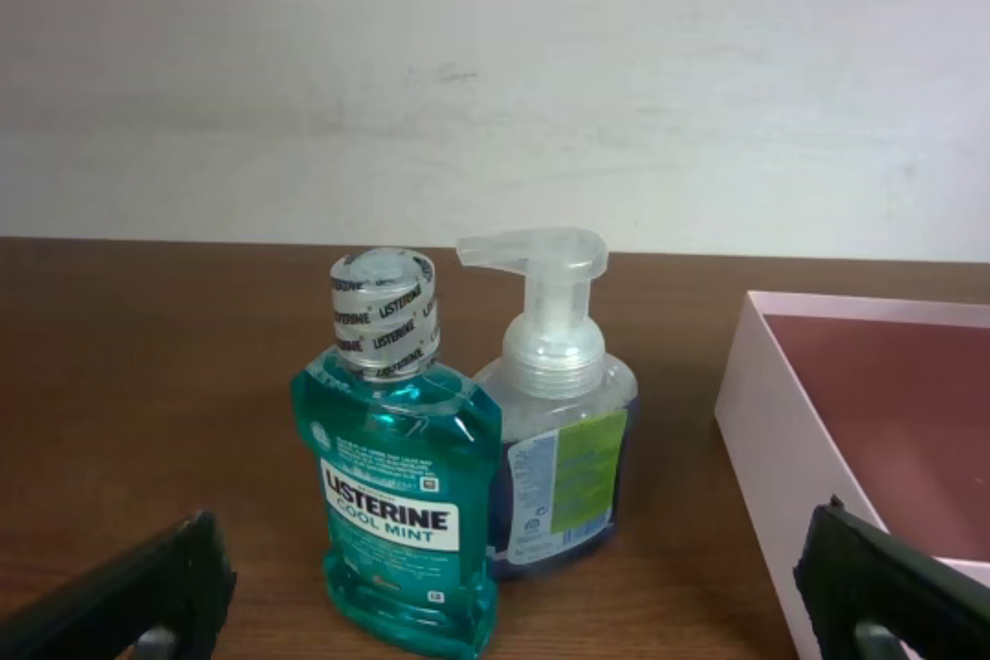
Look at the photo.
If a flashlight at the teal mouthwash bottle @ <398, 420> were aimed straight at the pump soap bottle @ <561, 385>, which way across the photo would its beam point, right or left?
Right.
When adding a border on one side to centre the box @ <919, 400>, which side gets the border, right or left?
Right.
